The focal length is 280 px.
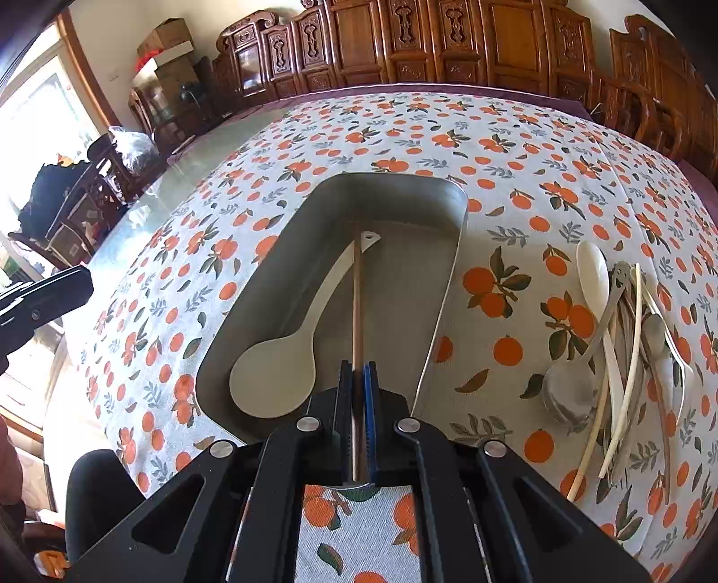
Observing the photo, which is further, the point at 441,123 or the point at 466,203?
the point at 441,123

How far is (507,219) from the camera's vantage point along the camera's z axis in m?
0.223

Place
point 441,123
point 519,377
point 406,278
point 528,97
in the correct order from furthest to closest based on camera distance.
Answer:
point 528,97, point 441,123, point 406,278, point 519,377

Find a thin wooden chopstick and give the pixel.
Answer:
(357, 305)

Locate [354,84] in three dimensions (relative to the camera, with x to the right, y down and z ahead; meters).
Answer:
(-0.016, -1.049, 1.028)

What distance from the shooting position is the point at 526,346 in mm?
160

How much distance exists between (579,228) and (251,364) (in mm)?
310

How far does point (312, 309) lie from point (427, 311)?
0.081 m

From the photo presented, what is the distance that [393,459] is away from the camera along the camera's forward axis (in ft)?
0.229

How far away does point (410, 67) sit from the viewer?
86.5 cm

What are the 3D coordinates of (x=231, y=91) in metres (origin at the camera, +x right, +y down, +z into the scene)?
(-0.823, -1.376, 1.267)

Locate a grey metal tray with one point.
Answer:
(444, 287)

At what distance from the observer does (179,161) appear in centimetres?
63.8

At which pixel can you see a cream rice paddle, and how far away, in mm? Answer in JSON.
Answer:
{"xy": [274, 372], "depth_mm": 172}

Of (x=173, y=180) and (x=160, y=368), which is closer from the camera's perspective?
(x=160, y=368)

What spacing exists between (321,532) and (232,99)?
6.764 ft

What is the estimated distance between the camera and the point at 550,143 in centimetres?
28.7

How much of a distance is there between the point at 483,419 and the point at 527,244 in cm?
15.2

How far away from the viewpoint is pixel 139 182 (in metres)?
1.157

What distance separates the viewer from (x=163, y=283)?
0.292 meters
